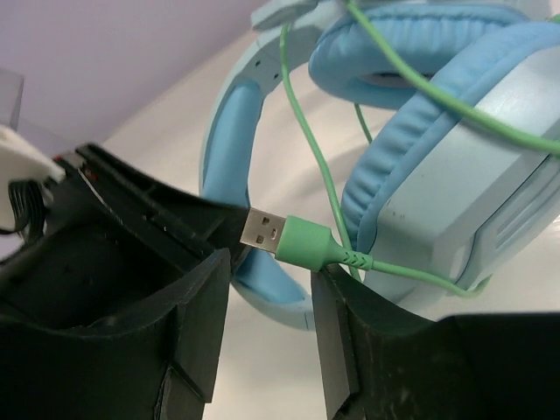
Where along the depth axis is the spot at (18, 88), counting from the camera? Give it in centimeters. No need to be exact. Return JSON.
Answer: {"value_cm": 16}
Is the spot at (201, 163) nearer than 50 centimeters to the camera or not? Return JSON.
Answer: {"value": true}
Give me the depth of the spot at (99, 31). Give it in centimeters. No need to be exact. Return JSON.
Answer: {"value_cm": 48}
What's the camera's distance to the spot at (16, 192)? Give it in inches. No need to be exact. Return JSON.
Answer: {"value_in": 6}
